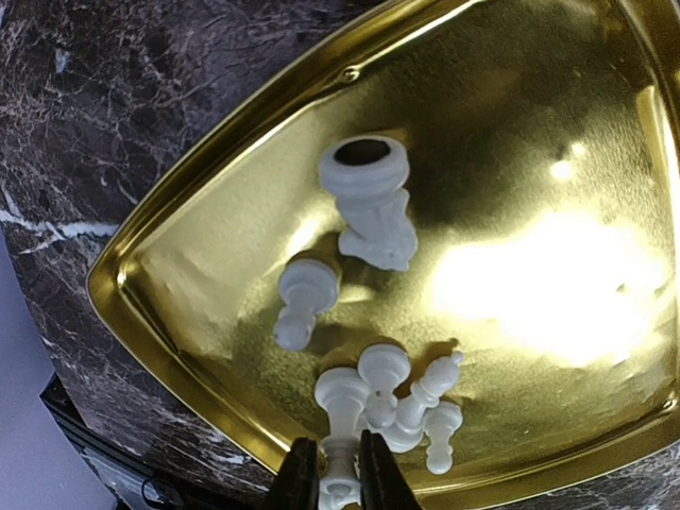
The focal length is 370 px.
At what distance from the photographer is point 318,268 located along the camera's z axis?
0.297ft

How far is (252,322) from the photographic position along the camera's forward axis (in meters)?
0.109

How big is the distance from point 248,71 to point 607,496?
0.880 feet

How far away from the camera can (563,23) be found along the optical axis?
0.051 m

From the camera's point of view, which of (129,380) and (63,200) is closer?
(63,200)

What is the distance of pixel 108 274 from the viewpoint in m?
0.107

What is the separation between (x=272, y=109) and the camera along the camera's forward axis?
2.78 inches

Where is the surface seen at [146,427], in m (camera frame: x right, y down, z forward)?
(-0.111, 0.103, 0.184)

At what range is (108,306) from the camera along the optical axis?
0.110 m

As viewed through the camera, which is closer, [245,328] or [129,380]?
[245,328]

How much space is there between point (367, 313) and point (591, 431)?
0.109 meters

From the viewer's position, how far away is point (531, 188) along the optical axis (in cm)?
7.1

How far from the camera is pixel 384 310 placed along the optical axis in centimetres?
9.7

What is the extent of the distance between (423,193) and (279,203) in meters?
0.034

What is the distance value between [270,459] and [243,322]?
0.073 m

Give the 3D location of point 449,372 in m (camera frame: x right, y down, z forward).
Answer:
(0.035, 0.034, 0.100)

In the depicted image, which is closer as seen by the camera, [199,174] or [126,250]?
[199,174]

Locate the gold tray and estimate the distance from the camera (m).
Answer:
(159, 265), 0.106 m
